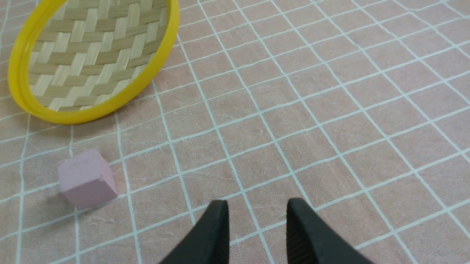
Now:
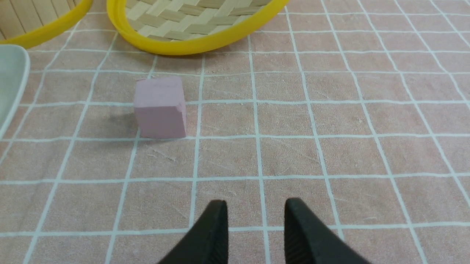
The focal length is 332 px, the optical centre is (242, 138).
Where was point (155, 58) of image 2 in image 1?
[72, 127]
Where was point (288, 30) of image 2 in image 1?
[185, 61]
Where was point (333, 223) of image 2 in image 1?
[255, 229]
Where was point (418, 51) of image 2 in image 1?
[297, 48]
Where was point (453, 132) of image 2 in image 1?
[335, 117]
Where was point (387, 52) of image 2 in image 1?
[272, 57]
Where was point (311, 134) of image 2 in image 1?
[224, 156]
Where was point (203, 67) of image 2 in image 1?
[117, 123]
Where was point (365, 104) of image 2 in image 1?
[263, 114]
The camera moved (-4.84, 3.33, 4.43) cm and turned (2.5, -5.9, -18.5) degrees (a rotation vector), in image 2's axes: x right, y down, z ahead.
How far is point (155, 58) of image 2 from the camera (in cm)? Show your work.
Match in image 1: (72, 127)
Lens distortion: small
With the camera's turn undone = (72, 127) rotated by (-2.5, 5.9, 18.5) degrees = (122, 96)
Shift in y = 96 − 58 = 38 px
Pixels from centre = 96 − 138 = -42 px
Depth = (focal length × move down − pixels from centre × move ahead) / shift = (332 × 3.33 − (-42) × 4.43) / 38 = (1105.56 − (-186.06)) / 38 = 1291.62 / 38 = 34.0 cm
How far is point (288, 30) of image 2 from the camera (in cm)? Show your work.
Match in image 1: (185, 61)
Lens distortion: small
With the camera's turn undone = (185, 61) rotated by (-2.5, 5.9, 18.5) degrees = (244, 68)
Shift in x = 244 − 288 = -44 px
Pixels from centre = 244 − 242 = 2 px
Depth = (focal length × move right − pixels from centre × move ahead) / shift = (332 × (-4.84) − 2 × 4.43) / (-44) = (-1606.88 − 8.86) / (-44) = -1615.74 / (-44) = 36.7 cm
